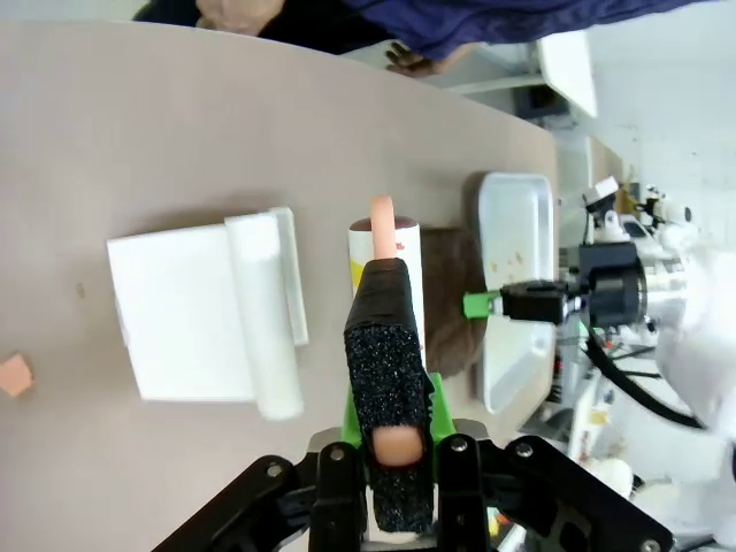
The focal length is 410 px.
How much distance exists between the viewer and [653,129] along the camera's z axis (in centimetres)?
296.7

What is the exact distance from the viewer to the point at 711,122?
8.370ft

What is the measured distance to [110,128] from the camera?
0.665ft

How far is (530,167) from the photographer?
0.717 meters

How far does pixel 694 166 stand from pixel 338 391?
392.5 cm

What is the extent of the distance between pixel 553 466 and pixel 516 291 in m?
0.281

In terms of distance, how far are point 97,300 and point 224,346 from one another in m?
0.087

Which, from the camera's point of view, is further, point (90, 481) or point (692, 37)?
point (692, 37)

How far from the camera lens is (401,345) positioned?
0.101 m

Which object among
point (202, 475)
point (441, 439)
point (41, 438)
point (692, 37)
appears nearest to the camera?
point (441, 439)

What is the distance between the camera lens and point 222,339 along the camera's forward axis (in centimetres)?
21.9

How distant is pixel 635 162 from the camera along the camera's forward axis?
3.162m

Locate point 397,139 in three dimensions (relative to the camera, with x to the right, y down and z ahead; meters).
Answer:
(0.022, -0.164, 0.409)

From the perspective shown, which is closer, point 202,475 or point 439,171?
point 202,475

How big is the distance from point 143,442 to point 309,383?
15.2 centimetres

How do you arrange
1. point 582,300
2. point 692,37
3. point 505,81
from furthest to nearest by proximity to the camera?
point 692,37
point 505,81
point 582,300

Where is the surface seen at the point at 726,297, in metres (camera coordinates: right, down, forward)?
(0.321, -0.001, 0.285)

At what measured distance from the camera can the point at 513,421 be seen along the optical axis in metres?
0.770

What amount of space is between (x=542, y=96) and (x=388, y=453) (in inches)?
148.84

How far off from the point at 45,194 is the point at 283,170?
179mm

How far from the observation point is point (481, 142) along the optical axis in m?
0.551

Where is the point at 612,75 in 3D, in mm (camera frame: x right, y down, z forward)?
(2227, -2096, 3085)

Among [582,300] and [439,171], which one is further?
[439,171]
